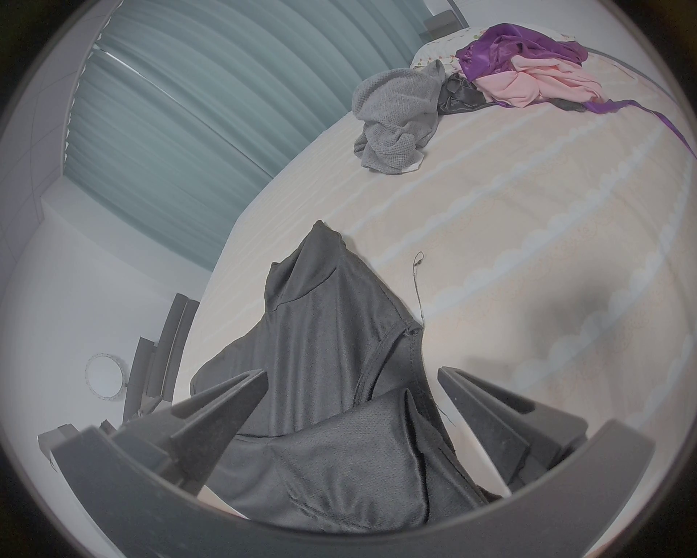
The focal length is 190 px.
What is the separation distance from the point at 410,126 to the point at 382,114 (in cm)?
4.6

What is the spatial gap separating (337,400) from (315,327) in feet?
0.281

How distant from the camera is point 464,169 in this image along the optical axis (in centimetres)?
18.2

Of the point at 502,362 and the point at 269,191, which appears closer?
the point at 502,362

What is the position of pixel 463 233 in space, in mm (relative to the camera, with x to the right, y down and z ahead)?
(106, -42, 153)

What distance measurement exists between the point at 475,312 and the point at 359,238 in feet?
0.534

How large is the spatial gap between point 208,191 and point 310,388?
1.923 metres

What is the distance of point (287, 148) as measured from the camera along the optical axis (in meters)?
1.201

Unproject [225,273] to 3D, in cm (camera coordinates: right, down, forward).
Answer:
(-48.3, -2.6, 66.4)

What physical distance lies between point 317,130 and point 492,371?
5.095ft

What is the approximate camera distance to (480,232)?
143 mm

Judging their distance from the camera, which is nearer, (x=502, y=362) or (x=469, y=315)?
(x=502, y=362)

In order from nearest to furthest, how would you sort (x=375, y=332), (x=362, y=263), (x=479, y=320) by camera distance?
(x=479, y=320) → (x=375, y=332) → (x=362, y=263)

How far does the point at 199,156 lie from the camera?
1.097 metres

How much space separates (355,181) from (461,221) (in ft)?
0.739

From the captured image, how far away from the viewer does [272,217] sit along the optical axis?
1.845 ft

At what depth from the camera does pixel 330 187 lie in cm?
37.8

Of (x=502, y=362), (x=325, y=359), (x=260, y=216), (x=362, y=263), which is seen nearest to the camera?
(x=502, y=362)

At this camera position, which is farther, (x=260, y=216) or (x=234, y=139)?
(x=234, y=139)

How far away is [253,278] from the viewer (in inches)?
16.47

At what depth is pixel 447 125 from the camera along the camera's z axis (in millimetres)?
239

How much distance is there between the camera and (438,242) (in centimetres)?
16.6

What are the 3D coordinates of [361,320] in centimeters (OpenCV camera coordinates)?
(1.2, 3.8, 17.3)
